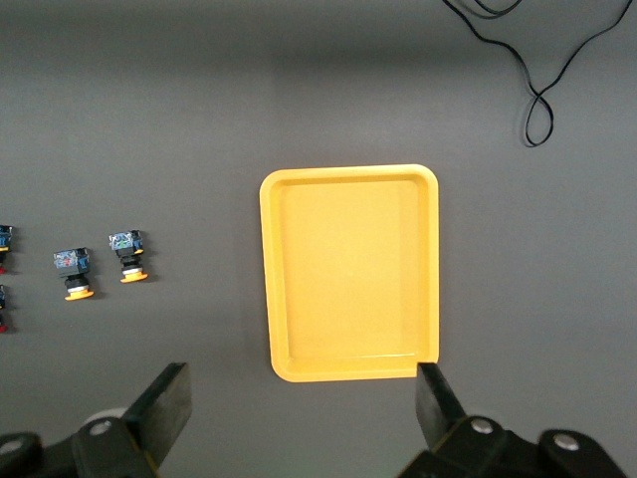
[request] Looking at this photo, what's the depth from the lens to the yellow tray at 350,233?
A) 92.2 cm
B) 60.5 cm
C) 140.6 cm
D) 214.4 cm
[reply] B) 60.5 cm
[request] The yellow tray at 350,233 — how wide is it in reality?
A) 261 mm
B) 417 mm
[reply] A) 261 mm
